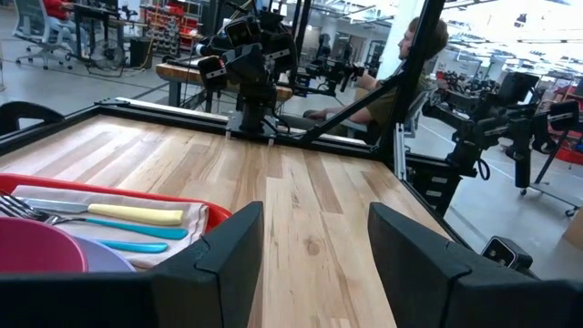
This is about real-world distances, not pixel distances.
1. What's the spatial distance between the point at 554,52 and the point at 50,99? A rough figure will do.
The distance is about 567 centimeters.
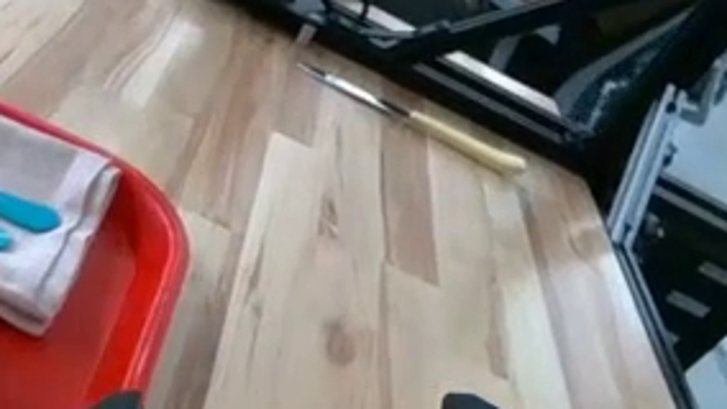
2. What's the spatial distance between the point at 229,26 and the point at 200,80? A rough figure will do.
The distance is about 12 centimeters.
